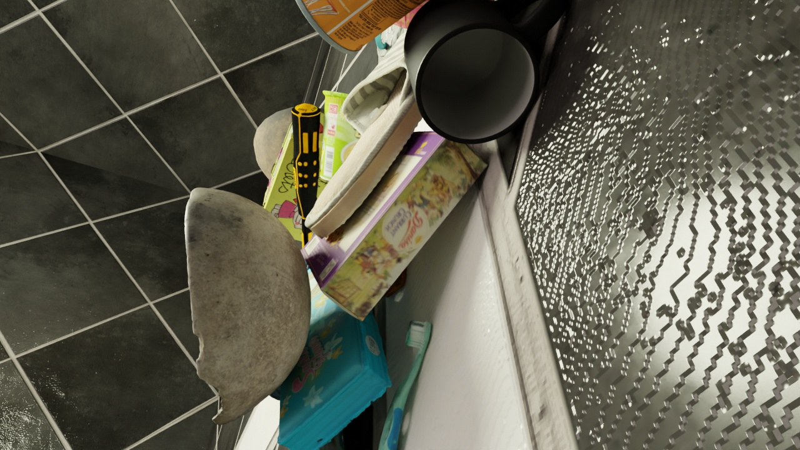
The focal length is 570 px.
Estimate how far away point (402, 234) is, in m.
0.45
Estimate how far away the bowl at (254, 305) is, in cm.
44.9
